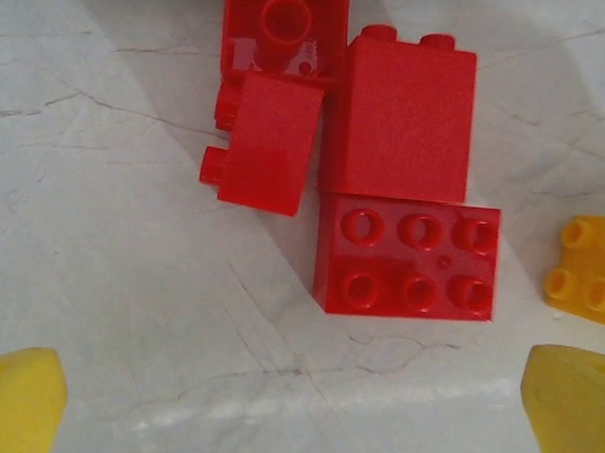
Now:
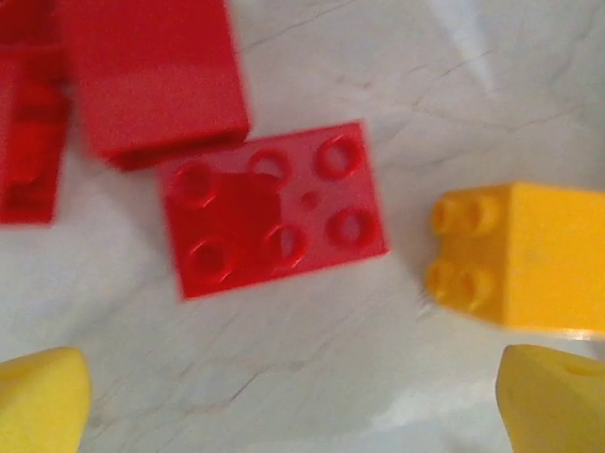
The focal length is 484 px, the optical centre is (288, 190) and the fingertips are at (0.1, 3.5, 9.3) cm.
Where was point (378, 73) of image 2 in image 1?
[546, 114]
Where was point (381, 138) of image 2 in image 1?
[541, 168]
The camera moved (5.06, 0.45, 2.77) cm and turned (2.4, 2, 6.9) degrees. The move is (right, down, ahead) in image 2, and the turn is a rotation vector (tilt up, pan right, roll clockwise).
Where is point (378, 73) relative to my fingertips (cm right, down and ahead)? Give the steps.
Same point in image 1: (546, 114)
Lens distortion: small
Without the rotation = (546, 114) rotated by (-2.4, -2, -6.9) degrees = (514, 107)
Disparity in x = 514 - 378 = 136 px
Pixels from centre = 514 - 288 = 226 px
Depth = (focal length * move right - pixels from centre * move ahead) / disparity = (484 * 5.06 - 226 * 2.77) / 136 = (2449.04 - 626.02) / 136 = 1823.02 / 136 = 13.4 cm
Right of the camera = (x - centre x) * depth / focal length = (378 - 288) * 13.4 / 484 = 2.5 cm
Down from the camera = (y - centre y) * depth / focal length = (73 - 190) * 13.4 / 484 = -3.2 cm
Offset = (right, down, depth) - fingertips = (2.5, -3.2, 13.4) - (0.1, 3.5, 9.3) = (2.4, -6.7, 4.1) cm
If I closed now, would that point be between the fingertips? no
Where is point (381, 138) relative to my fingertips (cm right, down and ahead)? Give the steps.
Same point in image 1: (541, 168)
Lens distortion: small
Without the rotation = (541, 168) rotated by (-2.4, -2, -6.9) degrees = (516, 160)
Disparity in x = 516 - 381 = 135 px
Pixels from centre = 516 - 288 = 228 px
Depth = (focal length * move right - pixels from centre * move ahead) / disparity = (484 * 5.06 - 228 * 2.77) / 135 = (2449.04 - 631.56) / 135 = 1817.48 / 135 = 13.5 cm
Right of the camera = (x - centre x) * depth / focal length = (381 - 288) * 13.5 / 484 = 2.6 cm
Down from the camera = (y - centre y) * depth / focal length = (138 - 190) * 13.5 / 484 = -1.5 cm
Offset = (right, down, depth) - fingertips = (2.6, -1.5, 13.5) - (0.1, 3.5, 9.3) = (2.5, -5.0, 4.2) cm
If I closed now, would that point be between the fingertips? no
